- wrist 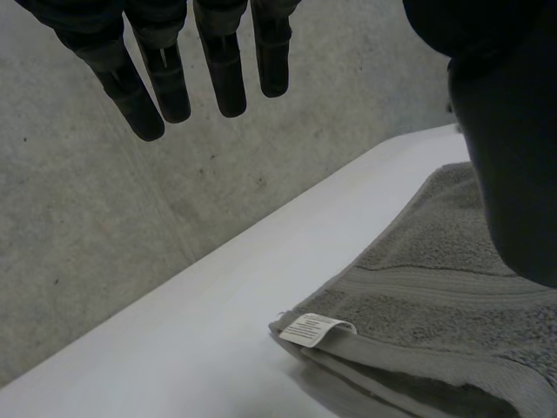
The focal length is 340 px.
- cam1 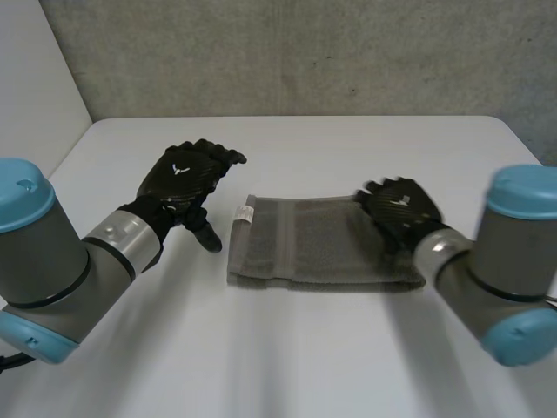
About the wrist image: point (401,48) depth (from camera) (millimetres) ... 1028
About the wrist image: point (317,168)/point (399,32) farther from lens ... point (399,32)
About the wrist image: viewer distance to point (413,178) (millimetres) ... 579
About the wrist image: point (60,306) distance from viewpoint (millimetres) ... 552
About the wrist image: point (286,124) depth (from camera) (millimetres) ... 798
